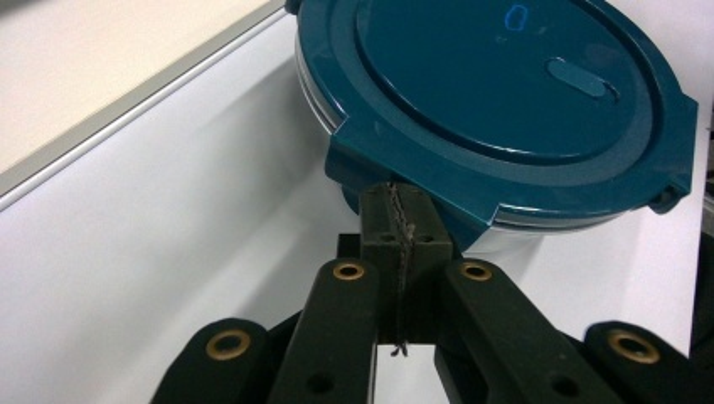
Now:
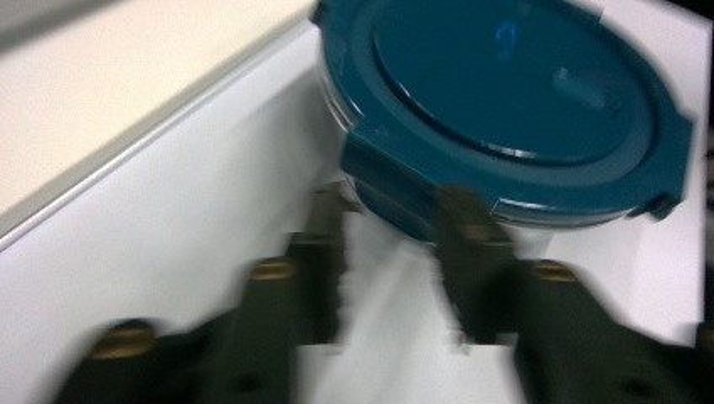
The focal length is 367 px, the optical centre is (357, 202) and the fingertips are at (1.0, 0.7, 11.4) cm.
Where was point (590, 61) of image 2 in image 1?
[588, 45]
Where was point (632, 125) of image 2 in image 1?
[633, 115]
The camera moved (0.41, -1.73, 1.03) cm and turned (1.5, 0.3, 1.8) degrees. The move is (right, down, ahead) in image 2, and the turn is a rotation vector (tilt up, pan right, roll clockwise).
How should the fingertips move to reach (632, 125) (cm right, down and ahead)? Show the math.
In image 1: (633, 115)
Lens distortion: small
With the camera's turn undone = (633, 115) rotated by (-1.5, -0.3, -1.8) degrees = (626, 117)
Shift in y = 117 - 125 = -8 px, too small to triangulate
Depth ≈ 14.1 cm
Right of the camera = (x - centre x) × depth / focal length = (632 - 357) × 14.1 / 367 = 10.6 cm
Down from the camera = (y - centre y) × depth / focal length = (125 - 202) × 14.1 / 367 = -3.0 cm
From the fingertips = (right, down, depth) - fingertips = (10.6, -3.0, 14.1) - (1.0, 0.7, 11.4) = (9.6, -3.7, 2.7) cm
Between the fingers? no
